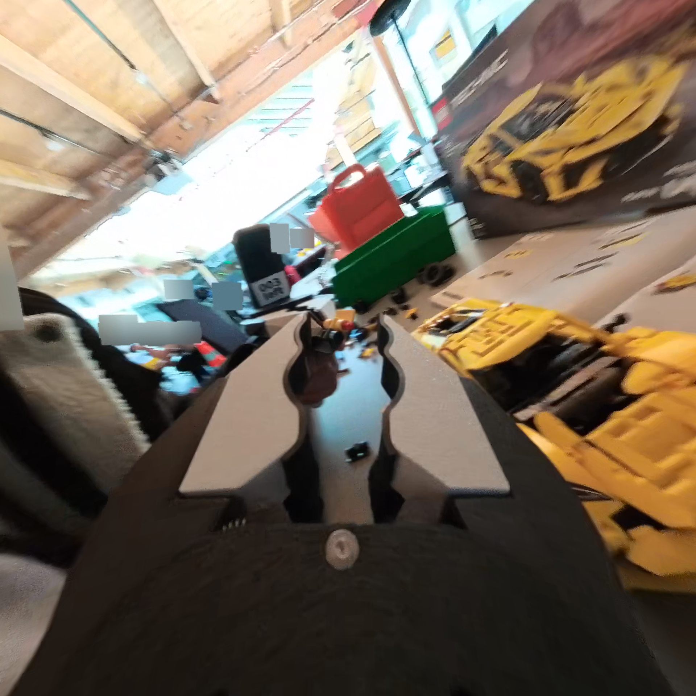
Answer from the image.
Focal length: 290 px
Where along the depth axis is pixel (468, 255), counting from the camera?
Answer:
~0.575 metres
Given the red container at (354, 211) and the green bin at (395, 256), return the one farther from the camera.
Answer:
The red container
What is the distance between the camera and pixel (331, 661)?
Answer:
~0.039 metres
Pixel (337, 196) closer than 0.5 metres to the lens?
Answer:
No
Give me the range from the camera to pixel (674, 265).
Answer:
~0.243 metres
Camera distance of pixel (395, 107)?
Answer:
~4.921 metres
